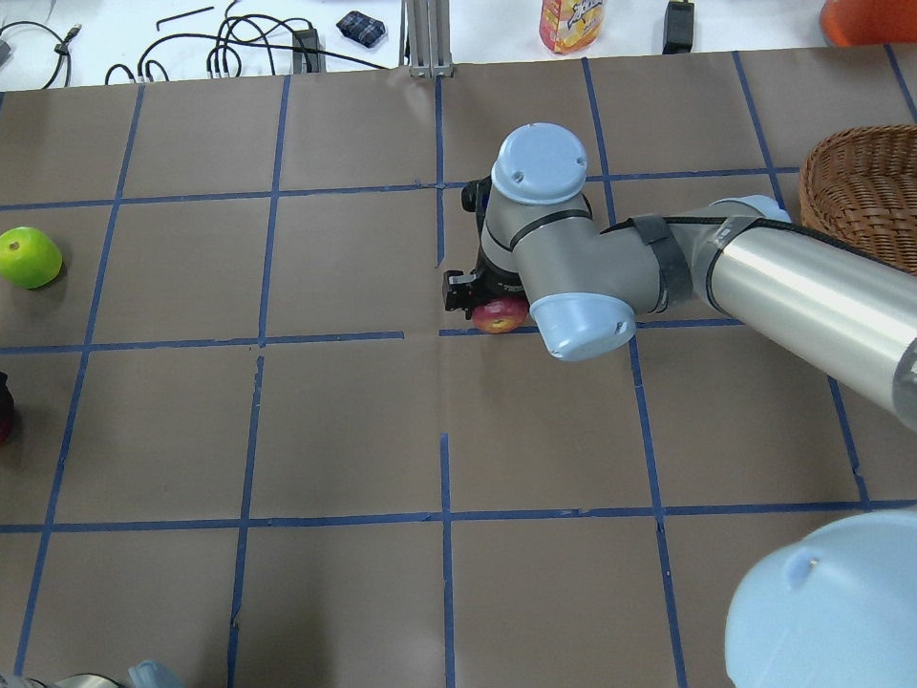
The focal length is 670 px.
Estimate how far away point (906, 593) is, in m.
0.185
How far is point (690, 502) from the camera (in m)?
0.776
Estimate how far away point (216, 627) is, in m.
0.747
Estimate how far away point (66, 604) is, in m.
0.769
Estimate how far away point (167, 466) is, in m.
0.830
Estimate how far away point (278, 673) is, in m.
0.723
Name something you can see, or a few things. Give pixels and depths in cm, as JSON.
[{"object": "aluminium frame post", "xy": [429, 21], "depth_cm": 97.6}, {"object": "orange cylindrical container", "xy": [844, 22], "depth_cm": 110.5}, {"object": "black allen key", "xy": [201, 10], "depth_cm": 128.5}, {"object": "orange juice bottle", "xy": [565, 26], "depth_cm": 116.3}, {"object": "dark blue small pouch", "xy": [366, 30], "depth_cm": 120.6}]
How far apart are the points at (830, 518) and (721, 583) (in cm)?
15.3
